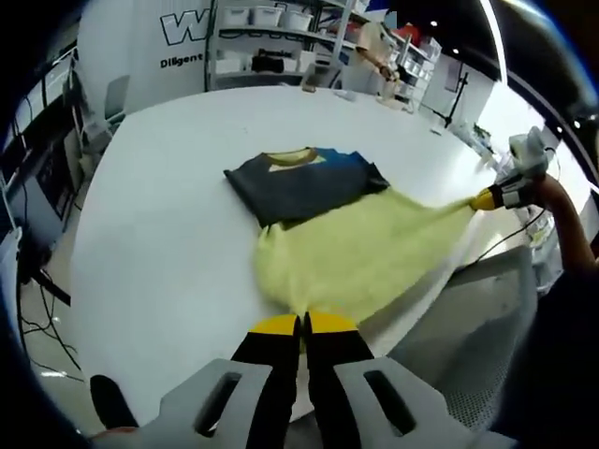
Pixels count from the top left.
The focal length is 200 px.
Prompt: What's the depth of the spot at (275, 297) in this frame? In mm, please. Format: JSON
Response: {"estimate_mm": 229}

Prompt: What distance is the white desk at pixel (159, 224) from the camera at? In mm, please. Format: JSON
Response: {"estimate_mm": 265}

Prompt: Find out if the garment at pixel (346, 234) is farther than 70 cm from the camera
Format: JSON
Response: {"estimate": false}

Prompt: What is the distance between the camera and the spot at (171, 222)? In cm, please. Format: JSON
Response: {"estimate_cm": 27.4}

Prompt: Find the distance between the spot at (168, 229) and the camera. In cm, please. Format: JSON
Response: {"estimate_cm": 26.4}

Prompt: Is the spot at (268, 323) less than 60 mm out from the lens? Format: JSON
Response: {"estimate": false}

